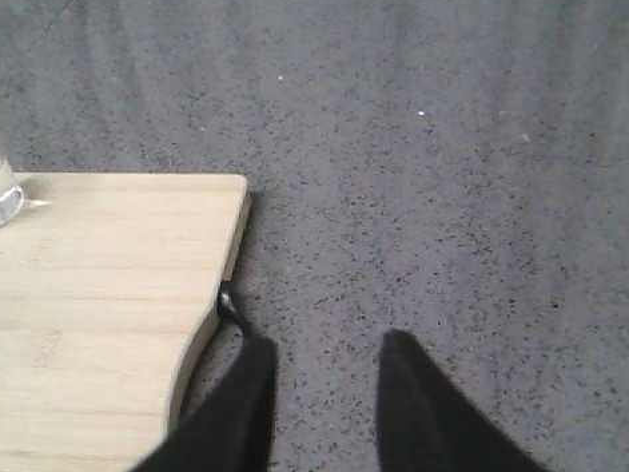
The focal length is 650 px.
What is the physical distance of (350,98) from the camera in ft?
1.558

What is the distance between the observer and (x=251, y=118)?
465 millimetres

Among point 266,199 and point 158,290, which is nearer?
point 158,290

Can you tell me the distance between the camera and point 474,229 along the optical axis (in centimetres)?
36.5

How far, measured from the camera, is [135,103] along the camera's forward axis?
19.37 inches

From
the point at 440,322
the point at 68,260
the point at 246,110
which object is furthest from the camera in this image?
the point at 246,110

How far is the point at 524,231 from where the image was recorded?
36.0cm

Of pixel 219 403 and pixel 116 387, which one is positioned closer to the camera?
pixel 219 403

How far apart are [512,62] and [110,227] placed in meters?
0.322

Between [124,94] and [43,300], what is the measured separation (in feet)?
0.740

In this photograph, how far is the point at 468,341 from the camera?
0.310 metres

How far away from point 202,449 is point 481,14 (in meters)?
0.550

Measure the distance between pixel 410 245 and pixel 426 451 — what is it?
0.279 meters

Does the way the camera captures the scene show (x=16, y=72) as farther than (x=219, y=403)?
Yes

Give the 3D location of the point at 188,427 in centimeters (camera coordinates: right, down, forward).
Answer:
(-1.6, 2.4, 8.5)

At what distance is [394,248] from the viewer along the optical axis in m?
0.359

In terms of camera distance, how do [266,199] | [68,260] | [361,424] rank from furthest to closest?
[266,199] > [68,260] > [361,424]

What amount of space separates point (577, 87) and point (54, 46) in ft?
1.417

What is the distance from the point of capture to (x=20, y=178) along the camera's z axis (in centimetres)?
40.1

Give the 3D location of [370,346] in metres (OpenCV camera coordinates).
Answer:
(0.027, 0.053, 0.313)

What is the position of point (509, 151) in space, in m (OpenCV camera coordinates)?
(0.125, -0.054, 0.414)

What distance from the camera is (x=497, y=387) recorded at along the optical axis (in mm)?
292

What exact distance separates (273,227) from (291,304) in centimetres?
5.9
